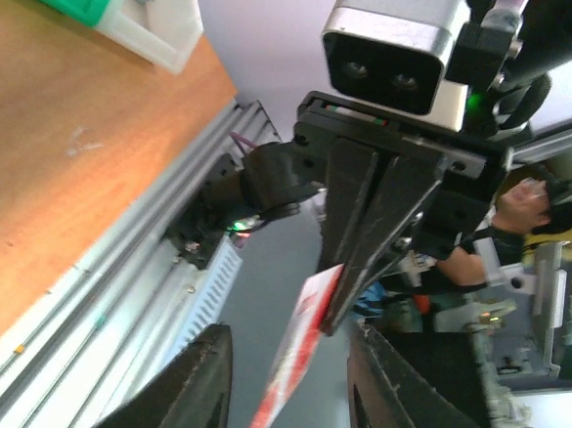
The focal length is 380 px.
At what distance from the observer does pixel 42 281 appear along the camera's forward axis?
0.980ft

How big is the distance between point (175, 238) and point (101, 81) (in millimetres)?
189

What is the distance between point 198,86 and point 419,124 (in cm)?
48.0

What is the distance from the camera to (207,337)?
0.084 meters

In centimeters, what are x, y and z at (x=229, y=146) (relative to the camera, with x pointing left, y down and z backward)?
(9.0, -10.8, -60.9)

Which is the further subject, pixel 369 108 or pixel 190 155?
pixel 190 155

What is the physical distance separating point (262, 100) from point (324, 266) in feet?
2.124

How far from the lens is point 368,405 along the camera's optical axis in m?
0.081

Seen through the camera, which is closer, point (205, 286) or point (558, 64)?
point (558, 64)

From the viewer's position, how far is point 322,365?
65.6 cm

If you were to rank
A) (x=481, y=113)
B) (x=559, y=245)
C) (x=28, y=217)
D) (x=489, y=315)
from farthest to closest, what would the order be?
(x=489, y=315) > (x=559, y=245) > (x=28, y=217) > (x=481, y=113)

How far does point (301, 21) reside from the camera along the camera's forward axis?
0.637 m

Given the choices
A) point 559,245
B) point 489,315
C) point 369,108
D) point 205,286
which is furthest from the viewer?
point 489,315

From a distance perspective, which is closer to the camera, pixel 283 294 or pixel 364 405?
pixel 364 405

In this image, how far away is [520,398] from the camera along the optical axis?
10.424ft

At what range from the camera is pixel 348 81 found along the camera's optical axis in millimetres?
142

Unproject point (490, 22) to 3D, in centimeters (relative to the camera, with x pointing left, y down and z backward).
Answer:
(-6.4, -6.0, -11.8)

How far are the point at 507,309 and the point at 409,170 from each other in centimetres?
356.2

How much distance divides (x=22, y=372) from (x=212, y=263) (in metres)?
0.232

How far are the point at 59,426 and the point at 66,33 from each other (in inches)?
14.19

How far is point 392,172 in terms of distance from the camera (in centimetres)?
15.9

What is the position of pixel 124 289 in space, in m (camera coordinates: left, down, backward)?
(0.153, 0.072, -0.364)

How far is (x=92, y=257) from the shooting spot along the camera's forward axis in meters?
0.344
